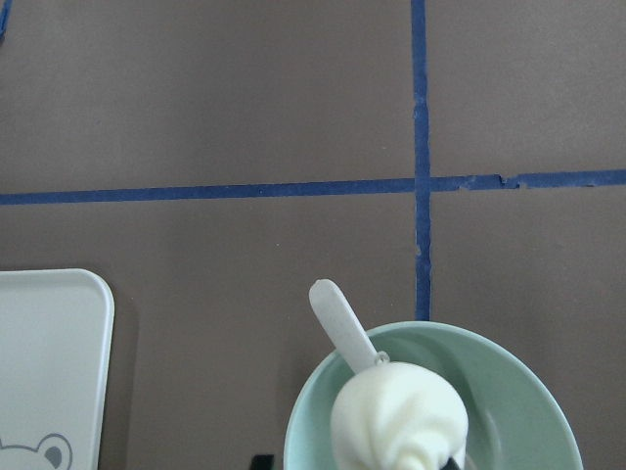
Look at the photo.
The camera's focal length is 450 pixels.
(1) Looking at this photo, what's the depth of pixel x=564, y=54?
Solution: 0.298 m
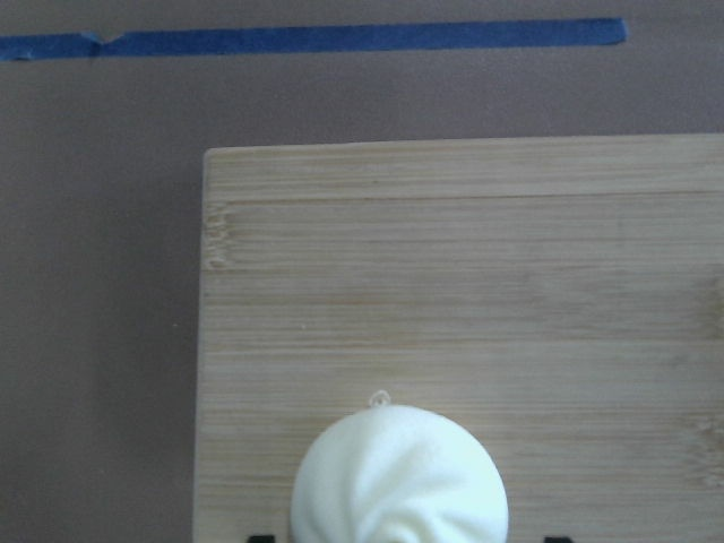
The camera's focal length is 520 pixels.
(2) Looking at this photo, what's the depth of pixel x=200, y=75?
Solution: 0.195 m
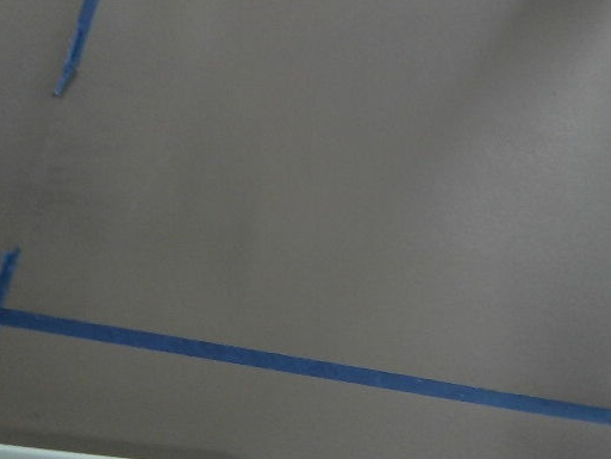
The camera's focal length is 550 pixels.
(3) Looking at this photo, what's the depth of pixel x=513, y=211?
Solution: 0.390 m
